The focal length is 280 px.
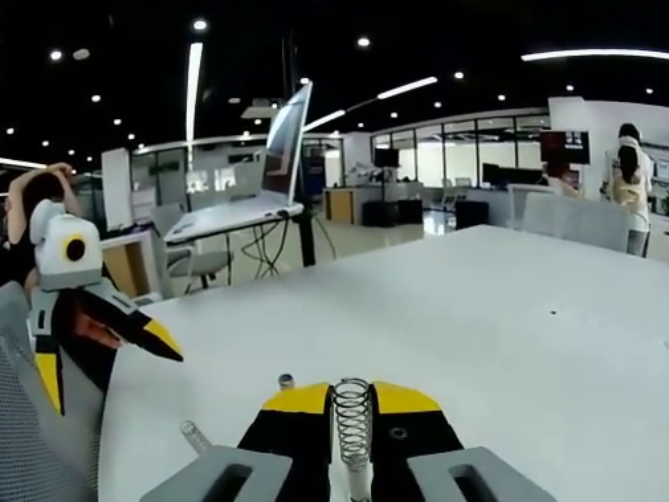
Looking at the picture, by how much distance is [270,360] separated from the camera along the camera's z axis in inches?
12.13

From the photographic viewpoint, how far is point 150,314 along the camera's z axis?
435mm

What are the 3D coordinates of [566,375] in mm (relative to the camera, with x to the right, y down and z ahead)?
(251, 133, 204)

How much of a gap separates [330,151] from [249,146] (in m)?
1.654

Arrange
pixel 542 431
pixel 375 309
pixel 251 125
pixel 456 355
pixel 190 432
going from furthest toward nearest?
1. pixel 251 125
2. pixel 375 309
3. pixel 456 355
4. pixel 190 432
5. pixel 542 431

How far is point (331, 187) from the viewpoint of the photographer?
5.186 meters

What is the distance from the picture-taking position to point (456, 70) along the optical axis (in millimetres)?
3484

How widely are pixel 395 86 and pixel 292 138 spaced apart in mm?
4657

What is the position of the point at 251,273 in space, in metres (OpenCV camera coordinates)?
(-0.826, 0.218, 2.694)

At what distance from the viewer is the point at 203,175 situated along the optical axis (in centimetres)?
494.1

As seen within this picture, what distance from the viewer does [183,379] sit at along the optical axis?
26.6 centimetres

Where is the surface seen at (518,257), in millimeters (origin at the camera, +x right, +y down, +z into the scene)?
(475, 13, 616)

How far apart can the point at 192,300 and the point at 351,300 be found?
0.312m

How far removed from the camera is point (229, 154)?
511.0 centimetres

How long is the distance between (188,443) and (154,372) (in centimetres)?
13.7

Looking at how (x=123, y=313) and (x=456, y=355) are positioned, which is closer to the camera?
(x=123, y=313)

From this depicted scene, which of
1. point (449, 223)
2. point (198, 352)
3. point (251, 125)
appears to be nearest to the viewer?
point (198, 352)

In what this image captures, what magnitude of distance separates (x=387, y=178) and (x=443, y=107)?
6.303 ft

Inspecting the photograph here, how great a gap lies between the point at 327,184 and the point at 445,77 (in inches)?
115.91

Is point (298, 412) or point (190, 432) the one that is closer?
point (298, 412)

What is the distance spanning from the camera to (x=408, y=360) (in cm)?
29.0

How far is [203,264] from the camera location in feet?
6.591

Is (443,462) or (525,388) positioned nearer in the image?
(443,462)
